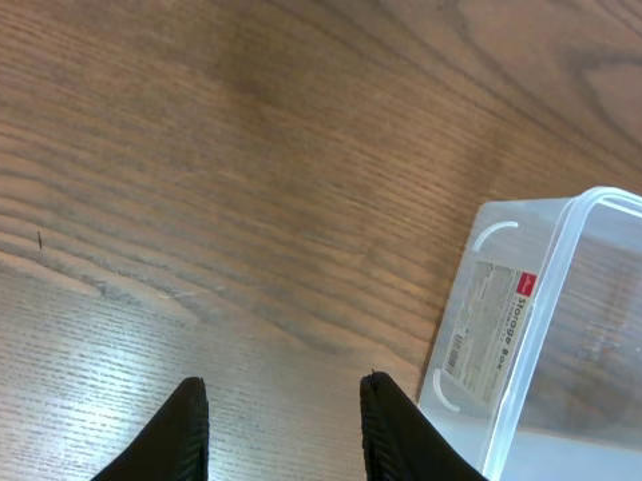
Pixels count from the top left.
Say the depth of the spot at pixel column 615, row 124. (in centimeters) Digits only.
33.6

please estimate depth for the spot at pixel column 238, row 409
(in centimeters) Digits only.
28.4

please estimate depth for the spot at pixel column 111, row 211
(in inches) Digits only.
9.8

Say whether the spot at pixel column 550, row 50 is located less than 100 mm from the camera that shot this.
no

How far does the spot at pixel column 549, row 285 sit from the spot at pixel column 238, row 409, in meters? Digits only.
0.200

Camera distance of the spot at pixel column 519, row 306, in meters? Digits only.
0.227

